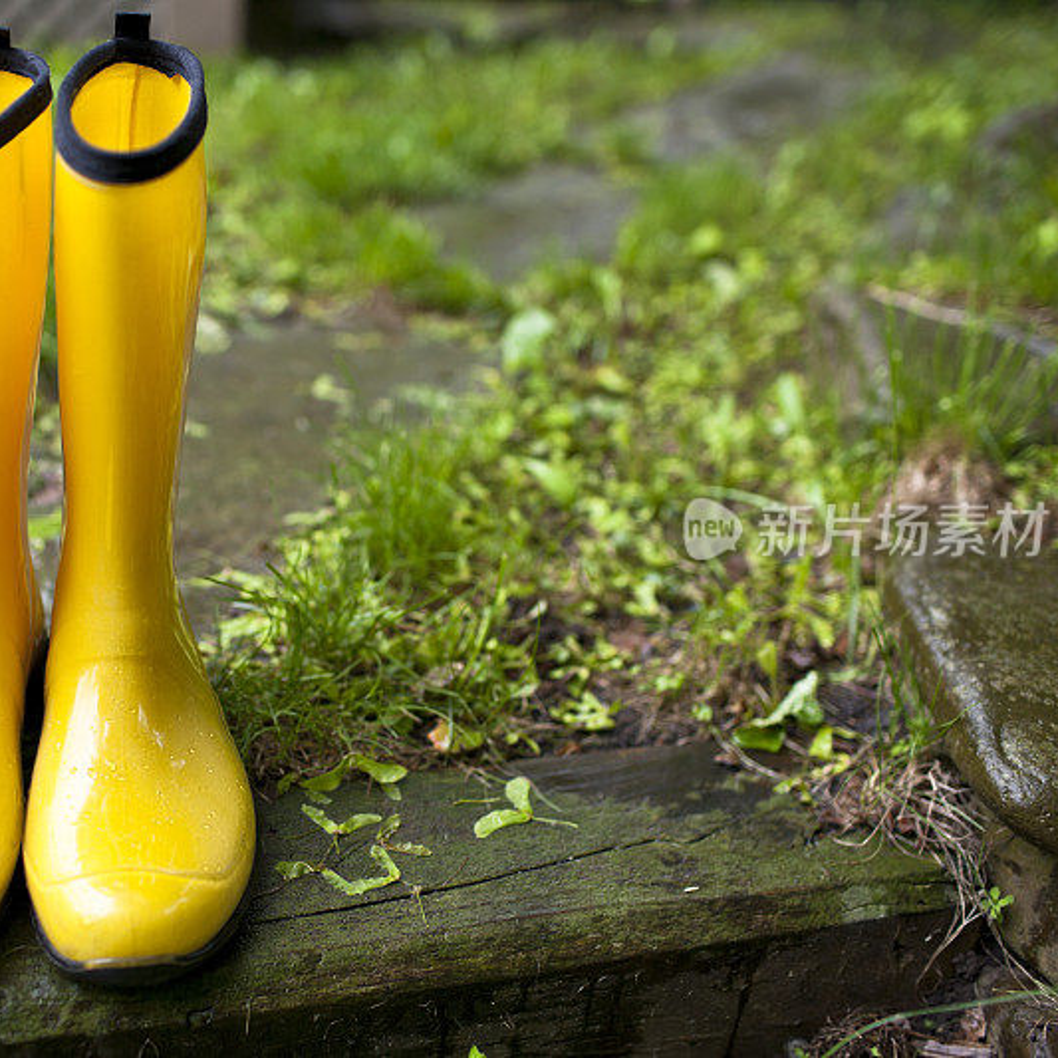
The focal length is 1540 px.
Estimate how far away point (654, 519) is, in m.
1.105
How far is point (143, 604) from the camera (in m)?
0.743
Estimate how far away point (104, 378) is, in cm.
69.3
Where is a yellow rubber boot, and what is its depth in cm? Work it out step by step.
Pixel: (120, 588)
Opposite edges: (128, 16), (135, 977)
Apparent span = sqrt((135 - 128)^2 + (977 - 16)^2) = 961 px
True span ≈ 43.1 cm
Distance = focal length * true span / apparent span = 1540 * 43.1 / 961 = 69.1 cm
